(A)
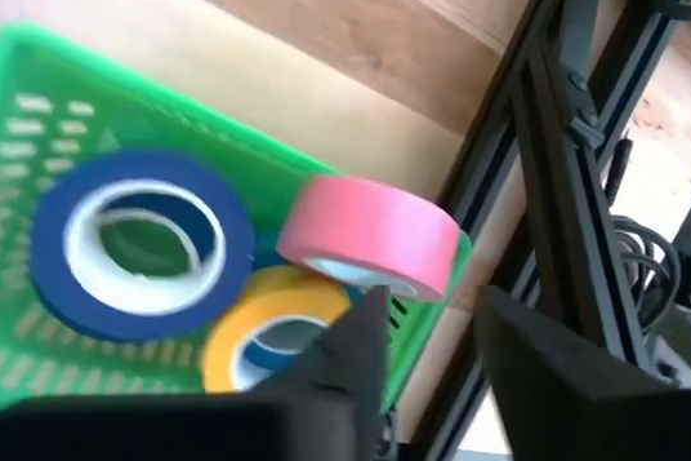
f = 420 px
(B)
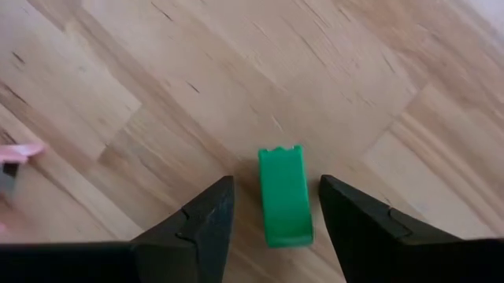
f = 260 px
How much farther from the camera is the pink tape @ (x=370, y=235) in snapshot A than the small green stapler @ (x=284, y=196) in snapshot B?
23 mm
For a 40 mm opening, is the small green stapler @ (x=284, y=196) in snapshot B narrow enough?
yep
